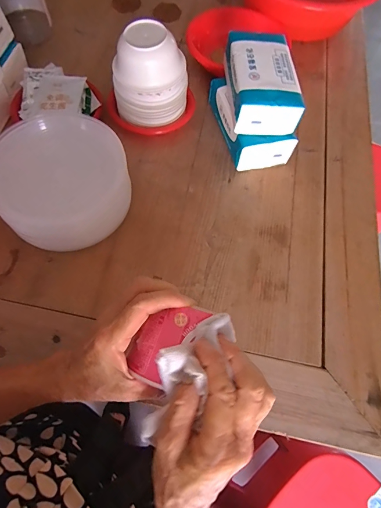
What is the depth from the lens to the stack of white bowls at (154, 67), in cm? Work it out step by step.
Edge pixels: (149, 19), (149, 128)
Actual size parallel to the image plane: about 16.9 cm
Apparent size = 128 - 19 = 109 px
Focal length: about 330 px
Distance = focal length * actual size / apparent size = 330 * 16.9 / 109 = 51.2 cm
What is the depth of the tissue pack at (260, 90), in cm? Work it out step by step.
Edge pixels: (255, 33), (272, 136)
Actual size parallel to the image plane: about 15.7 cm
Apparent size = sqrt((272 - 255)^2 + (136 - 33)^2) = 104 px
Distance = focal length * actual size / apparent size = 330 * 15.7 / 104 = 49.8 cm
